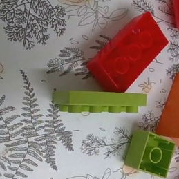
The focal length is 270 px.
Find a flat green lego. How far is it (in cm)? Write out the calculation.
Location: (99, 101)
Opposite edges: (52, 101), (146, 101)
Size in the image = 146 - 52 = 94 px
Physical size ≈ 6.9 cm
Distance = focal length * physical size / size in the image = 270 * 6.9 / 94 = 19.8 cm
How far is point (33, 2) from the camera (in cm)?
19.4
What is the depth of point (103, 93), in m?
0.186
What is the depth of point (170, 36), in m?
0.254
